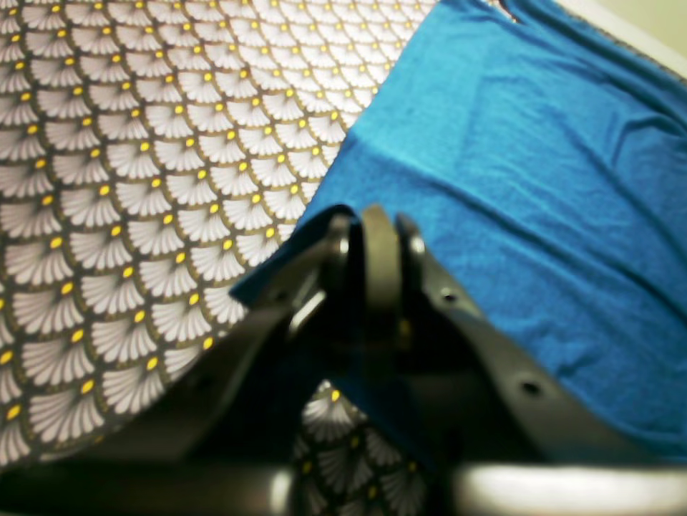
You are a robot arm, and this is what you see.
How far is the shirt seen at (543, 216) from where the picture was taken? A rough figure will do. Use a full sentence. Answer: The distance from the camera to the shirt seen at (543, 216) is 0.33m.
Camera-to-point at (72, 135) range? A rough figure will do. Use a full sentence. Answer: In camera coordinates, the point at (72, 135) has a depth of 0.26m.
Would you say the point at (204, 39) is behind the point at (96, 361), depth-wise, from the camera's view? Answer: Yes.
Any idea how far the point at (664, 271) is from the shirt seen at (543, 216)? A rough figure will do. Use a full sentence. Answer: The point at (664, 271) and the shirt seen at (543, 216) sit about 0.14m from each other.
